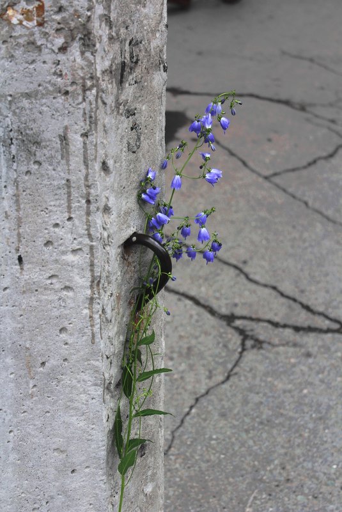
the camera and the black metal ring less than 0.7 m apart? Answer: no
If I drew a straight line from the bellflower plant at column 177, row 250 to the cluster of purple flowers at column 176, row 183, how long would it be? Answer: About 0.10 m apart.
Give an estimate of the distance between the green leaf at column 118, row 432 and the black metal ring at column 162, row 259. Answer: It's about 0.26 m.
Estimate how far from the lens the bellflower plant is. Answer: Around 1.53 m.
